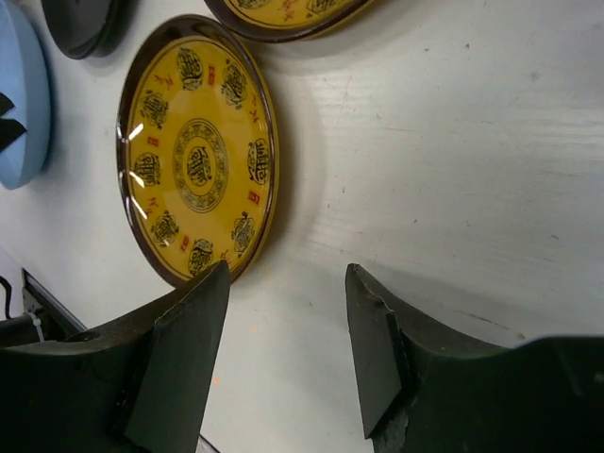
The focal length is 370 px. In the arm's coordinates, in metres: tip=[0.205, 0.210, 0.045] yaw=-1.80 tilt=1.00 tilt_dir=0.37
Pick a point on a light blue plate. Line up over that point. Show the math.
Light blue plate: at (24, 80)
Where the gripper would land: (327, 263)
Error right in the image ≈ -0.319 m
Error up in the image ≈ 0.130 m
Image right, in the arm's axes = (cos(yaw), sin(yaw)) = (cos(-1.80), sin(-1.80)) = (-0.227, -0.974)
Image up, in the arm's axes = (-sin(yaw), cos(yaw)) = (0.974, -0.227)
Move = error right · image right + error up · image up = -0.319 · (-0.227, -0.974) + 0.130 · (0.974, -0.227) = (0.199, 0.281) m
Goal = tip + move = (0.205, 0.210) + (0.199, 0.281) = (0.404, 0.491) m
Distance to move = √(0.199² + 0.281²) = 0.344 m
Already lined up (within 0.02 m)? 0.344 ≥ 0.02, so no
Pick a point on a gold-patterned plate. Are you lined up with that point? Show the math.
Gold-patterned plate: at (198, 143)
Where the gripper would land: (327, 263)
Error right in the image ≈ -0.088 m
Error up in the image ≈ 0.060 m
Image right, in the arm's axes = (cos(yaw), sin(yaw)) = (cos(-1.80), sin(-1.80)) = (-0.227, -0.974)
Image up, in the arm's axes = (-sin(yaw), cos(yaw)) = (0.974, -0.227)
Move = error right · image right + error up · image up = -0.088 · (-0.227, -0.974) + 0.060 · (0.974, -0.227) = (0.078, 0.072) m
Goal = tip + move = (0.205, 0.210) + (0.078, 0.072) = (0.283, 0.282) m
Distance to move = √(0.078² + 0.072²) = 0.106 m
Lined up (within 0.02 m)? 0.106 ≥ 0.02, so no
